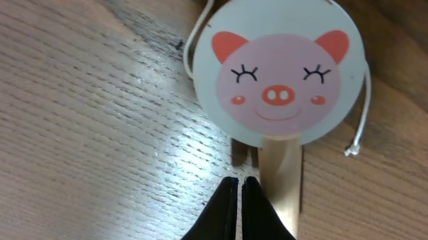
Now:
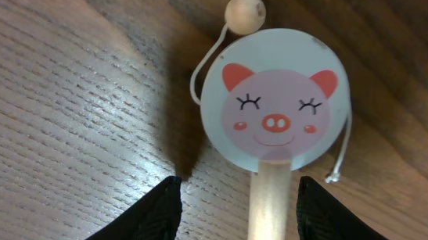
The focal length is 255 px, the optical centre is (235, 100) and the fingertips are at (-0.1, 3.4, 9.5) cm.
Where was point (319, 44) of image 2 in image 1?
out of view
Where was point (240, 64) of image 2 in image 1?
[230, 32]
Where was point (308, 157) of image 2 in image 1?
[319, 131]
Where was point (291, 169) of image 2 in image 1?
[299, 144]
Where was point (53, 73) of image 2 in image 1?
[50, 56]
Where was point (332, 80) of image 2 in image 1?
[343, 42]
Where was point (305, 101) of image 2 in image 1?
[310, 68]
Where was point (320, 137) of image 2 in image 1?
[331, 108]
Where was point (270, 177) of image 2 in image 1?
[277, 153]
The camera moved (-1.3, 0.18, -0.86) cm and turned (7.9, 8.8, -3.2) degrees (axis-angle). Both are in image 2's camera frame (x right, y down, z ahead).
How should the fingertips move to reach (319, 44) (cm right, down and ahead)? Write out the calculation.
In image 1: out of view, so can't triangulate
Depth by eye ≈ 8.1 cm
Right of the camera = (x - centre x) * depth / focal length = (319 - 235) * 8.1 / 255 = 2.7 cm
Down from the camera = (y - centre y) * depth / focal length = (44 - 100) * 8.1 / 255 = -1.8 cm
From the fingertips = (right, down, depth) - fingertips = (2.7, -1.8, 8.1) - (-0.1, 3.4, 9.5) = (2.8, -5.2, -1.4) cm
Between the fingers? no
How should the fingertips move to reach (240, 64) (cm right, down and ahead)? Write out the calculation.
In image 1: (230, 32)
Lens distortion: small
With the camera's turn undone = (230, 32) rotated by (-7.9, -8.8, 3.2) degrees = (194, 67)
Parallax in x = 194 - 240 = -46 px
Pixels from centre = 194 - 235 = -41 px
Depth = (focal length * move right - pixels from centre * move ahead) / parallax = (255 * (-1.3) - (-41) * (-0.86)) / (-46) = (-331.5 - 35.26) / (-46) = -366.76 / (-46) = 8.0 cm
Right of the camera = (x - centre x) * depth / focal length = (240 - 235) * 8.0 / 255 = 0.2 cm
Down from the camera = (y - centre y) * depth / focal length = (64 - 100) * 8.0 / 255 = -1.1 cm
From the fingertips = (right, down, depth) - fingertips = (0.2, -1.1, 8.0) - (-0.1, 3.4, 9.5) = (0.3, -4.5, -1.5) cm
Between the fingers? no
